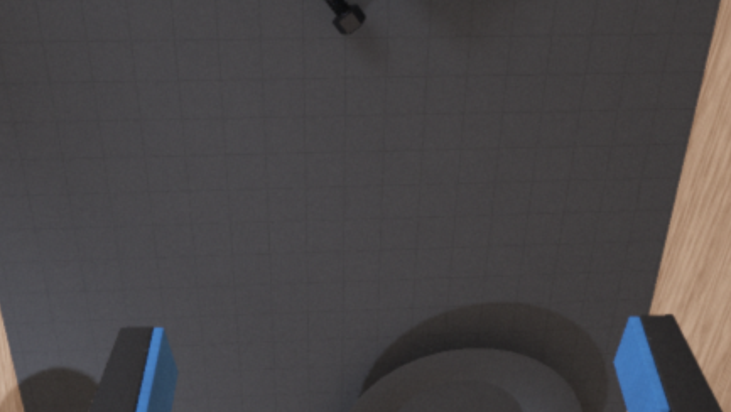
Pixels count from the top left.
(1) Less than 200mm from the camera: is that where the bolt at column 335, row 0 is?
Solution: No.
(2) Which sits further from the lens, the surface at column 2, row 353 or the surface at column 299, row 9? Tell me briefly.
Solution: The surface at column 2, row 353 lies farther out.
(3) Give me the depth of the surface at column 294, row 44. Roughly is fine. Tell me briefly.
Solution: The surface at column 294, row 44 sits about 369mm away.
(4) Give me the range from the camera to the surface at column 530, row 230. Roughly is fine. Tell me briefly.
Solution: Maybe 434mm.
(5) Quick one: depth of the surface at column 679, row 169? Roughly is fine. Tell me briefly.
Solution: About 423mm.
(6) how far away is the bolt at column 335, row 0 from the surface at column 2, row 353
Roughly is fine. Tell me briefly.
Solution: ~272mm
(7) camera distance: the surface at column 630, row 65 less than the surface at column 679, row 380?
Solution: No.
